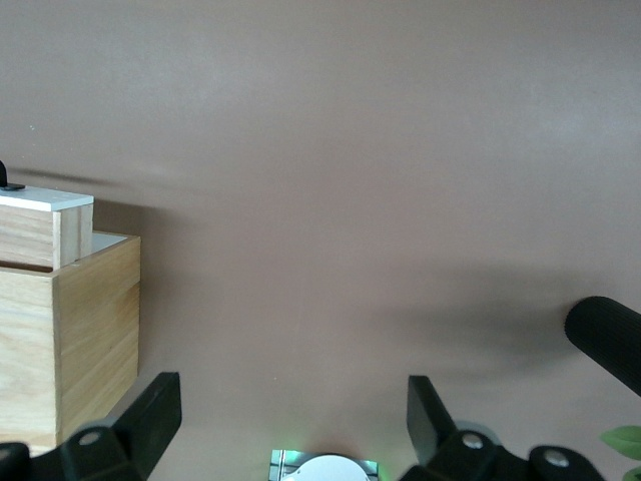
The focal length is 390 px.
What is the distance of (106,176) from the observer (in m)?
0.584

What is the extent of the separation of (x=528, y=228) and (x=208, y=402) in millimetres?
605

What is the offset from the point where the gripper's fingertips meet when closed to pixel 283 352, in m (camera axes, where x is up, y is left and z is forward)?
(-0.125, 0.055, 0.488)

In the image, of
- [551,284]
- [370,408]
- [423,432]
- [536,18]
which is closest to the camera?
[423,432]

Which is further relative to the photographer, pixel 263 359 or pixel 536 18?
pixel 263 359

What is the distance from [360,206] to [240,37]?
29.3 centimetres

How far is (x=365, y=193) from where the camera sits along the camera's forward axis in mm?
588

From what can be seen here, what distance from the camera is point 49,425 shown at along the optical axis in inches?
17.51

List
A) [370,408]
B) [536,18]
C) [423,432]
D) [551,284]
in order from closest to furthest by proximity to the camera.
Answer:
[423,432]
[536,18]
[551,284]
[370,408]

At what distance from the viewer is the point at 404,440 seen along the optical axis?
2.272 ft

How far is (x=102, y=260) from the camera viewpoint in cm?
50.7

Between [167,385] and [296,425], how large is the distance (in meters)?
0.613

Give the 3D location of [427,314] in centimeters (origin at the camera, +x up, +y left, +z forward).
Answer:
(-11.8, -17.0, 63.4)

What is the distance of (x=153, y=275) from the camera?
62.1 cm

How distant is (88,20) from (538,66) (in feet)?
2.077

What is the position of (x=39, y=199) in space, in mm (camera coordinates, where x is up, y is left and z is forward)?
(45, 305, 413)

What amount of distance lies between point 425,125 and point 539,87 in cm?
17.0

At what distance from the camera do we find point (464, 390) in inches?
26.27

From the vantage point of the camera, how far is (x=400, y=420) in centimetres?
68.3

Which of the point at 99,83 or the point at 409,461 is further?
the point at 409,461

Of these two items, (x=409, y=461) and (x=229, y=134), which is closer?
(x=229, y=134)

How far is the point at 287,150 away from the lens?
22.55 inches

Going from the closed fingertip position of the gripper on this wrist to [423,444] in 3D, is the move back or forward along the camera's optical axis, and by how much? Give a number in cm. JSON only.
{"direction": "back", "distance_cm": 3.9}

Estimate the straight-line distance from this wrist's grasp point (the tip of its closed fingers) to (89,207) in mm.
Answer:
424

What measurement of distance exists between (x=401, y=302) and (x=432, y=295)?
0.051 m

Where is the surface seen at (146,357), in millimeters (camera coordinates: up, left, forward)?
(-196, 300, 655)

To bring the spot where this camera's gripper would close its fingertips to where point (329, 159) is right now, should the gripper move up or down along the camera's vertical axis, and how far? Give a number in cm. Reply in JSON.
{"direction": "up", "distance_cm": 18.2}
